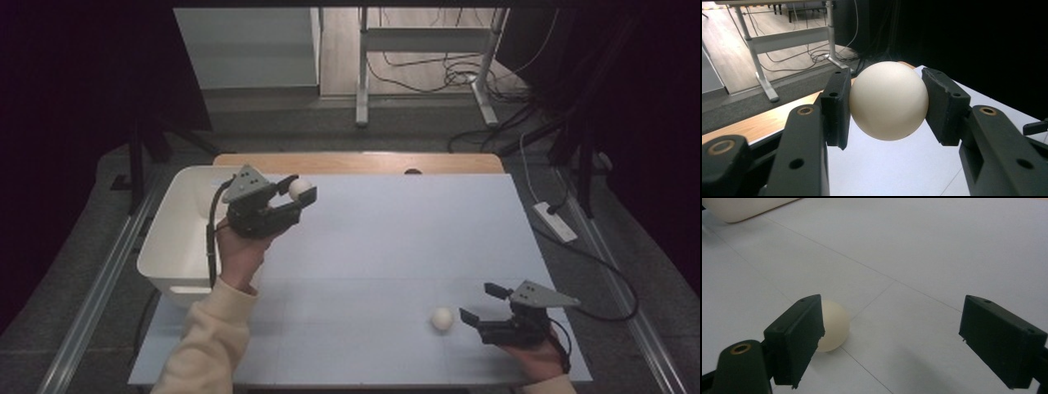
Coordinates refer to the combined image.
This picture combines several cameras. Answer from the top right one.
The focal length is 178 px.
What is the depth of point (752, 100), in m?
1.460
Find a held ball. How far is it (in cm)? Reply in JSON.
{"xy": [889, 100], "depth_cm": 9.3}
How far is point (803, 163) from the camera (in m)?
0.053
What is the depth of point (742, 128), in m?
0.395
